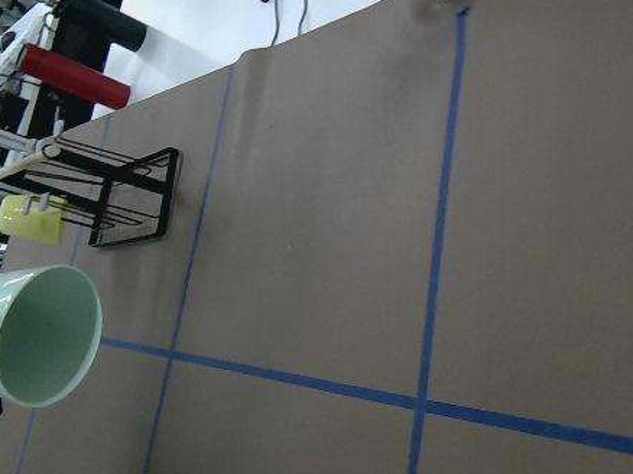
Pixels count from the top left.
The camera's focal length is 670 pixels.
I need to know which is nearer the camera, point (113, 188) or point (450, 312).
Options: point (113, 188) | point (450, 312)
point (450, 312)
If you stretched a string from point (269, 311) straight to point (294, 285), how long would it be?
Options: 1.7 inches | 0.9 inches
1.7 inches
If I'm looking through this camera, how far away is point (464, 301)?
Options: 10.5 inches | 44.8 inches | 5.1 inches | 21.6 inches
21.6 inches
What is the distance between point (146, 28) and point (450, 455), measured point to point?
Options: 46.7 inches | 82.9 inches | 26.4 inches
46.7 inches
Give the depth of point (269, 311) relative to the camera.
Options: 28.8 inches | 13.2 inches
28.8 inches
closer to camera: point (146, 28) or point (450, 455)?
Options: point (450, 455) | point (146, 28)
point (450, 455)
